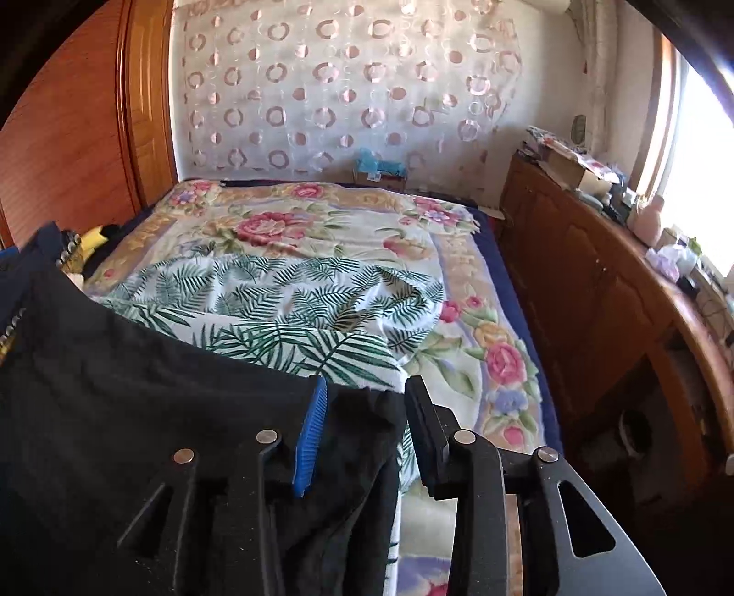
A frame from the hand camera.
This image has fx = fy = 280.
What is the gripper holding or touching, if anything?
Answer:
The gripper appears to be holding a piece of black fabric between its jaws.
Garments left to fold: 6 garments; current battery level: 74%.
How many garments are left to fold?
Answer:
There are 6 garments left to fold.
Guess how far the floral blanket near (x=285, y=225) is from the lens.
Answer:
922 millimeters
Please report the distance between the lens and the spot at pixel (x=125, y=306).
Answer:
264 millimeters
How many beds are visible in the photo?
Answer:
One bed.
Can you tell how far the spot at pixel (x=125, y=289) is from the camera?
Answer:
593 millimeters
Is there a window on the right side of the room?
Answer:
Yes, there is.
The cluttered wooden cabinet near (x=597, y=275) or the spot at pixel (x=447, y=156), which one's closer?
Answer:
the cluttered wooden cabinet near (x=597, y=275)
